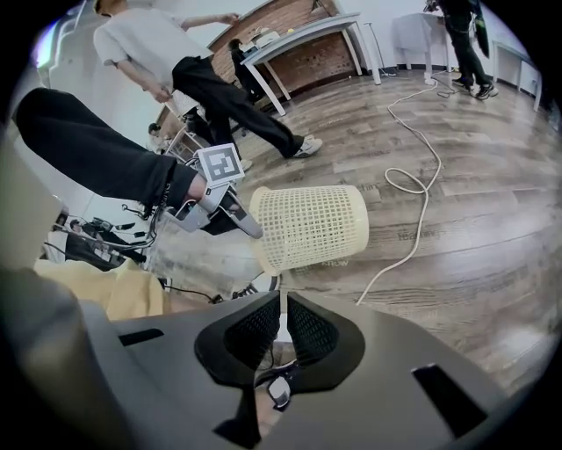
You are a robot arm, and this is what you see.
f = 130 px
Question: Tell me how far into the scene the spot at 391,282 sits, measured from the camera. [metres] Return JSON.
Answer: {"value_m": 0.292}

Question: the camera and the spot at 317,154 less than 0.53 meters apart? Return JSON.
Answer: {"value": false}

Question: What depth would a depth sensor at the camera report for the spot at 267,275? [metres] Return JSON.
Answer: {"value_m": 0.463}

Question: Depth reading at the spot at 405,224? [metres] Return JSON.
Answer: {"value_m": 0.329}

Question: Guess how far the spot at 235,271 is from the lens. [metres] Return JSON.
Answer: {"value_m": 0.610}

Question: How far off is the spot at 405,224 from the spot at 267,275? [metres] Return JSON.
Answer: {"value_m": 0.498}

Question: please estimate depth for the spot at 194,205
[metres] Return JSON.
Answer: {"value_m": 0.199}

